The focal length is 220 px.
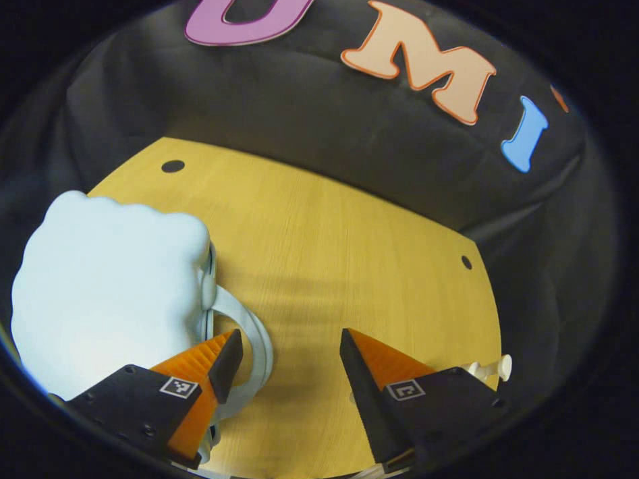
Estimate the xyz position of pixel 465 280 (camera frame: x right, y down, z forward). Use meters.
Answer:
(0.437, 0.133, 0.521)

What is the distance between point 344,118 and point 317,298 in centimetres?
41.1

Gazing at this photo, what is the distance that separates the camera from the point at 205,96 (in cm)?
34.1

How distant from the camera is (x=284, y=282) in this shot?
31.0 cm

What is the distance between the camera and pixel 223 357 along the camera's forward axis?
97 mm

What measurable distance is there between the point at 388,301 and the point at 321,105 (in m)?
0.461

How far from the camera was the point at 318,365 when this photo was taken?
0.804 ft

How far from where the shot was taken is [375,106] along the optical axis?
14.37 inches

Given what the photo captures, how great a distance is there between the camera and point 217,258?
0.291 m

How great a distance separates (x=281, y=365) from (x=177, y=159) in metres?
0.518

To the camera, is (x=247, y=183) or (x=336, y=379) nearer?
(x=336, y=379)

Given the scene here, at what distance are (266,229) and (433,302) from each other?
0.389 meters

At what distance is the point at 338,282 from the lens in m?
0.349

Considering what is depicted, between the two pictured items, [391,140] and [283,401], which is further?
[391,140]

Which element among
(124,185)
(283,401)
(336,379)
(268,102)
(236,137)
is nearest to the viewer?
(283,401)

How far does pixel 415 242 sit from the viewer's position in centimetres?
51.6

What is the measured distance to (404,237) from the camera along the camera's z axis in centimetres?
51.0

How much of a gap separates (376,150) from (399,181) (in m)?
0.118

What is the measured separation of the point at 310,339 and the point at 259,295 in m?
0.099

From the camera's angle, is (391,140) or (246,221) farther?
(391,140)

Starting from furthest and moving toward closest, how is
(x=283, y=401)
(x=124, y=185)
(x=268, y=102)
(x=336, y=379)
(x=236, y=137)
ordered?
(x=236, y=137), (x=268, y=102), (x=124, y=185), (x=336, y=379), (x=283, y=401)

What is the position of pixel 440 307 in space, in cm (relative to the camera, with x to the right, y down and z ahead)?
(27.9, 16.9, 41.0)

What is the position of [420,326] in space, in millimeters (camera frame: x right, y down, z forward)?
(201, 188, 354)
